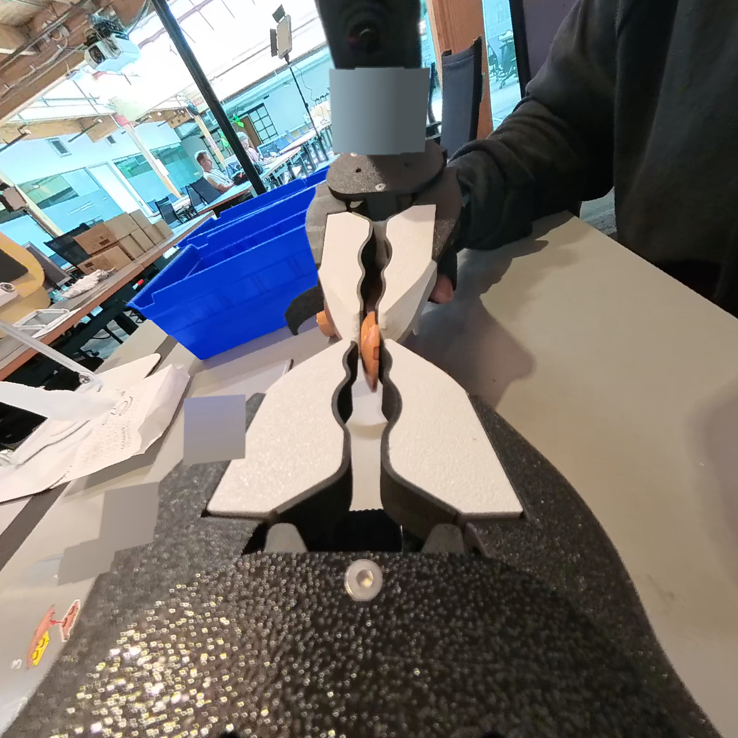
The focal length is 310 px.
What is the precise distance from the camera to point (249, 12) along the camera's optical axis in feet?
15.098

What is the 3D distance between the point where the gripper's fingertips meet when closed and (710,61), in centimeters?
26.3

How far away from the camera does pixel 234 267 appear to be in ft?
1.077

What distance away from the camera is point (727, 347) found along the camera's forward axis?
0.175 metres

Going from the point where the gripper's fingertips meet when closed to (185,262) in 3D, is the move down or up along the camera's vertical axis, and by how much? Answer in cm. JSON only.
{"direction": "up", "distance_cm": 15.1}

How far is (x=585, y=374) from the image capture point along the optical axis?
195 millimetres

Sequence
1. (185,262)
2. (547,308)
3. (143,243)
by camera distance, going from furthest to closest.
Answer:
1. (143,243)
2. (185,262)
3. (547,308)

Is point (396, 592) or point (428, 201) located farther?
point (428, 201)

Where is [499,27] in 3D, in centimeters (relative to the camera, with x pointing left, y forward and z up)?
(-147.3, 350.5, 387.1)

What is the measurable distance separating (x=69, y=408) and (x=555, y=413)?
0.481m

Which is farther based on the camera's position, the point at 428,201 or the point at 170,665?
the point at 428,201

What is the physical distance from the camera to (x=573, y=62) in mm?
272

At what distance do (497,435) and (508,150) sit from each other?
33.1 cm

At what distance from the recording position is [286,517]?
0.207 ft

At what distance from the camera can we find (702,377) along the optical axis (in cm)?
16.8

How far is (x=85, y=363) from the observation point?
1858mm

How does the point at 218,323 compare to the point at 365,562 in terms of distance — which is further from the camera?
the point at 218,323

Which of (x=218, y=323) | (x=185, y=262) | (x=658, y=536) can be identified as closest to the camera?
(x=658, y=536)

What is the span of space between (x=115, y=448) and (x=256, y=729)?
360 millimetres

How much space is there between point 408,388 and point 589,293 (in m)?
0.228

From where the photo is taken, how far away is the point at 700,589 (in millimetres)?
115

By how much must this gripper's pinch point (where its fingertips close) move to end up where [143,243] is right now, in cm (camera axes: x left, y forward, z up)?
(173.5, 224.4, 95.7)

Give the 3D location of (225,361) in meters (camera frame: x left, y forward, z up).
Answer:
(0.181, 0.389, 0.009)

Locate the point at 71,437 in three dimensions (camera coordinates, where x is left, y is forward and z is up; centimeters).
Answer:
(36.4, 37.9, -8.4)

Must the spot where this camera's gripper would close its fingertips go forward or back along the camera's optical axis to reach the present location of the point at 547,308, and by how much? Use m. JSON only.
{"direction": "forward", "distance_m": 0.106}

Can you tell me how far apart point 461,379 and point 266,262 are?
0.238 m

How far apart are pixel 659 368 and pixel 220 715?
0.785 ft
